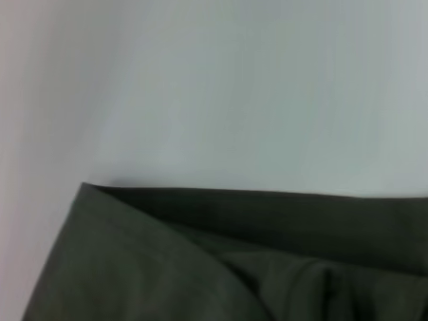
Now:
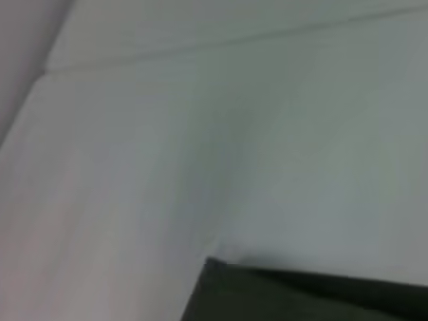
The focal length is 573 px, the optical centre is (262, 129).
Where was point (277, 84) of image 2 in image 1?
out of view
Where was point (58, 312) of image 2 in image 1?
out of view
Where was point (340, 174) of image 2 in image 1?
[236, 72]
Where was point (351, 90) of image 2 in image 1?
out of view
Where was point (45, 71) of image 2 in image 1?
out of view
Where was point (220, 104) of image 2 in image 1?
out of view
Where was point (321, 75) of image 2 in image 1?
out of view
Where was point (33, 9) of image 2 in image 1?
out of view
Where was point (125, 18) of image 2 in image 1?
out of view
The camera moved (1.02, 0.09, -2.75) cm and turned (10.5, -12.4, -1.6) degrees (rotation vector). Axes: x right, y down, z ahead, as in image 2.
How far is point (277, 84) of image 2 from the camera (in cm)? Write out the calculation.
Same point in image 1: out of view, so can't triangulate
Depth by eye: about 48.0 cm
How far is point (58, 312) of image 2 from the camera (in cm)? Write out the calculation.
Same point in image 1: out of view, so can't triangulate
Depth by eye: about 53.5 cm
